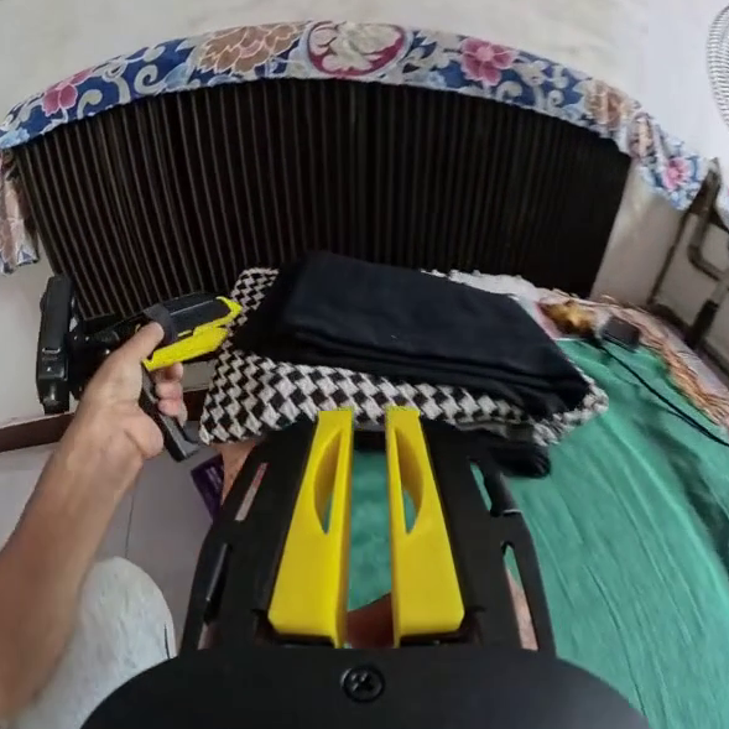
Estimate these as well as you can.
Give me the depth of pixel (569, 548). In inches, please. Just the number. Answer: 18.2
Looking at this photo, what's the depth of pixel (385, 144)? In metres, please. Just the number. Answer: 0.814
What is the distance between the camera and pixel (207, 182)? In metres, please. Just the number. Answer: 0.781
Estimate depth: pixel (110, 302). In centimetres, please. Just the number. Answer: 87.1
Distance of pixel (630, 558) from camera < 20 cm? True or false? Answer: False.
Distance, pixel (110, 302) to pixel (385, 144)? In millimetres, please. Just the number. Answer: 864
